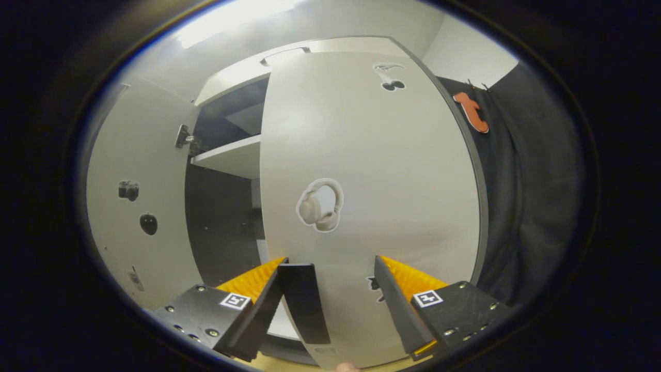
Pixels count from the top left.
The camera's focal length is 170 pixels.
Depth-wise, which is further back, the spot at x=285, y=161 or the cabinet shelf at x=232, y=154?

cabinet shelf at x=232, y=154

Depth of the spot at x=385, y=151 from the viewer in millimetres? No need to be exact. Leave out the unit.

156

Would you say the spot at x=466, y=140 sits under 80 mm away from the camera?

No

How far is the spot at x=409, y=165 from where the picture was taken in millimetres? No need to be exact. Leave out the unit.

152

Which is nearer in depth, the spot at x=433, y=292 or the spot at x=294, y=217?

spot at x=433, y=292

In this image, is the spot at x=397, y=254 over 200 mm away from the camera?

No

